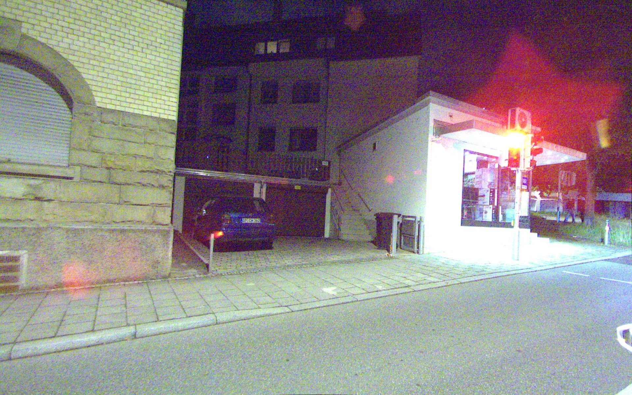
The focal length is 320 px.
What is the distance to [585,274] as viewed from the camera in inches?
277

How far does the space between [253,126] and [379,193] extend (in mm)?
10403

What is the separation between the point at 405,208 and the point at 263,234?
173 inches

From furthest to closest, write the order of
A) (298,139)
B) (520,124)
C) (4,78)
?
(298,139), (520,124), (4,78)

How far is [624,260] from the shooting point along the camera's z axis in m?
8.91

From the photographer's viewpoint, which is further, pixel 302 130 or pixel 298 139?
pixel 298 139

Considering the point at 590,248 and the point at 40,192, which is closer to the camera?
the point at 40,192

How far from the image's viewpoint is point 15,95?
4.76 metres

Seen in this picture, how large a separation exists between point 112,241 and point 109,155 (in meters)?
1.31

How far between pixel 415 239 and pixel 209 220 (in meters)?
5.63

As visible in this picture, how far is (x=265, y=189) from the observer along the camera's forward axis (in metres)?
12.9

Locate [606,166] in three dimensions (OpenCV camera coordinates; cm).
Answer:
(3146, -348, 3536)

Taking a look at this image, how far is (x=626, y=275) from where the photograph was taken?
23.0ft

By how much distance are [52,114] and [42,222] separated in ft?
5.27

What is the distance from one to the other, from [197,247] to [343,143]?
966 centimetres

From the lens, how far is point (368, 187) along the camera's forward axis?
12816mm

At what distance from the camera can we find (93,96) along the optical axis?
16.6ft

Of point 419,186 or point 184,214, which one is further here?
point 184,214

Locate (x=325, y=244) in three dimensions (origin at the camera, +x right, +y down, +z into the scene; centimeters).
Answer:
(21, 130, 976)

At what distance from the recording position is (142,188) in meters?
5.41

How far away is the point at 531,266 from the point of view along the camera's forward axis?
758cm

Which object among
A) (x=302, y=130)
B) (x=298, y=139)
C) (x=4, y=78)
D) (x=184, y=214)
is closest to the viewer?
(x=4, y=78)

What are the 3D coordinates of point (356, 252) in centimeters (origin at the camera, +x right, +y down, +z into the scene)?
(100, 131, 838)
